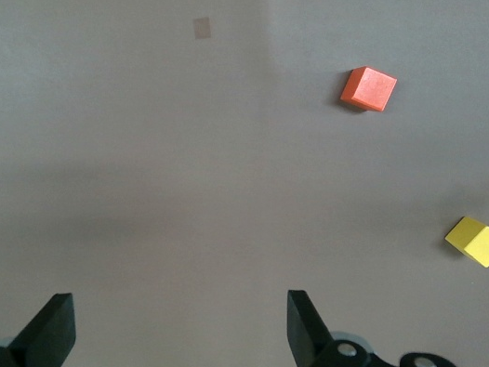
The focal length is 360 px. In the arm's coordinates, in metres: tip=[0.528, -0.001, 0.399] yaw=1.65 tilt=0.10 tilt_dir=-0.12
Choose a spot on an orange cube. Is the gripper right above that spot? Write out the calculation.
Orange cube: at (368, 87)
Where the gripper would land: (204, 154)
Error right in the picture ≈ 0.230 m
Error up in the picture ≈ 0.099 m
Picture right, in the arm's axes = (cos(yaw), sin(yaw)) = (cos(1.65), sin(1.65)) = (-0.079, 0.997)
Picture up, in the arm's axes = (-sin(yaw), cos(yaw)) = (-0.997, -0.079)
Move = error right × picture right + error up × picture up = 0.230 × (-0.079, 0.997) + 0.099 × (-0.997, -0.079) = (-0.117, 0.221) m
New position = tip + move = (0.528, -0.001) + (-0.117, 0.221) = (0.411, 0.220) m
Length of the move = √((-0.117)² + 0.221²) = 0.250 m
Lined up (within 0.02 m)? 0.250 ≥ 0.02, so no
